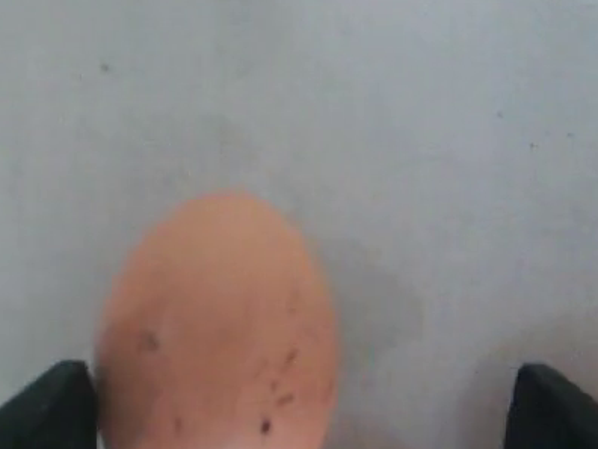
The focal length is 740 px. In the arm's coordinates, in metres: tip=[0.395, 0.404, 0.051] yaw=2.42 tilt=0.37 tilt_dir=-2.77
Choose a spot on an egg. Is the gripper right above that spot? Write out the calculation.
Egg: pixel (215, 362)
Spot straight below the gripper: (304, 408)
Offset right in the image ≈ -0.016 m
Offset up in the image ≈ 0.009 m
Image right, in the arm's axes = (cos(yaw), sin(yaw)) = (cos(2.42), sin(2.42)) = (-0.751, 0.661)
Image up, in the arm's axes = (-sin(yaw), cos(yaw)) = (-0.661, -0.751)
Move = offset right * image right + offset up * image up = -0.016 * (-0.751, 0.661) + 0.009 * (-0.661, -0.751) = (0.006, -0.017) m
Target = tip + move = (0.395, 0.404) + (0.006, -0.017) = (0.401, 0.387) m
Distance to move = sqrt(0.006^2 + (-0.017)^2) = 0.018 m
Lined up (within 0.02 m)? 0.018 < 0.02, so yes
